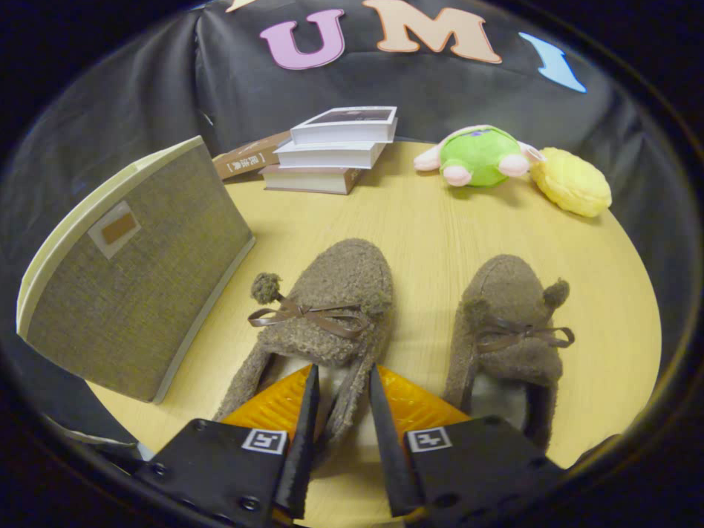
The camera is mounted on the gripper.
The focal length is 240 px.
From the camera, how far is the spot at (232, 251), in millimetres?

273 millimetres

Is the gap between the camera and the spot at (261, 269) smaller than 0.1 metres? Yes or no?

no

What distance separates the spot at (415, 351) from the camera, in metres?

0.187 metres

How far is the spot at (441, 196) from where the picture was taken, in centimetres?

33.6 centimetres

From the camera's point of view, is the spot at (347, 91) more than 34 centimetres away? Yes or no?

yes

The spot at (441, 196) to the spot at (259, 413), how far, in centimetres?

36.2 centimetres

